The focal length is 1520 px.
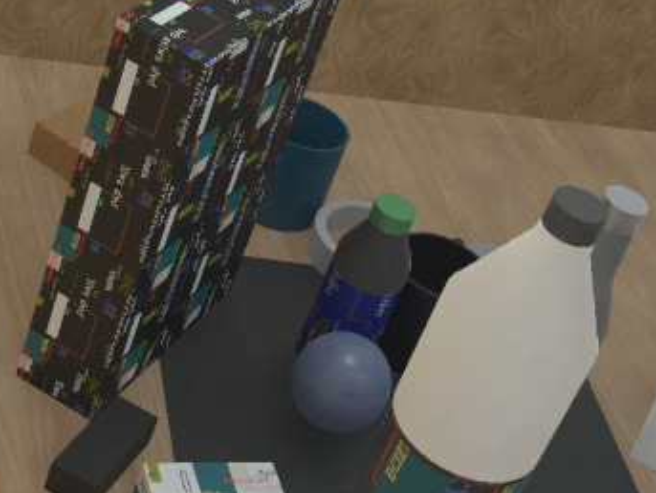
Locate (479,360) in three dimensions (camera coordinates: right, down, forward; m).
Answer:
(0.076, 0.058, 0.767)

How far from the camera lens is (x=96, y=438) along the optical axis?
3.043ft

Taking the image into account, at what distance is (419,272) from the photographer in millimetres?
1147

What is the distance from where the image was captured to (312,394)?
3.278 feet

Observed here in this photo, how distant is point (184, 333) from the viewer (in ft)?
3.499

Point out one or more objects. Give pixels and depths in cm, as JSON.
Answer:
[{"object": "ball", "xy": [341, 381], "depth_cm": 99.3}, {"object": "bottle", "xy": [461, 436], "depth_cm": 79.2}]

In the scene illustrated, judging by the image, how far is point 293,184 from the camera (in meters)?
1.175

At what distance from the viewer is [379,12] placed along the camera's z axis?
1.508 m

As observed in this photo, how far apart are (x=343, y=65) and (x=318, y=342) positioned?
0.581 m

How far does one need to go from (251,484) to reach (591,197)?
0.300 m

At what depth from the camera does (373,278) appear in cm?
102.3

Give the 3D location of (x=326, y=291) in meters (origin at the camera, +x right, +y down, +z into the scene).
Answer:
(-0.001, 0.031, 1.050)

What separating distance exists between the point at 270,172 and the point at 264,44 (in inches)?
6.90

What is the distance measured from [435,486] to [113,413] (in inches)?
9.23

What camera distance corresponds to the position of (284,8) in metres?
0.899
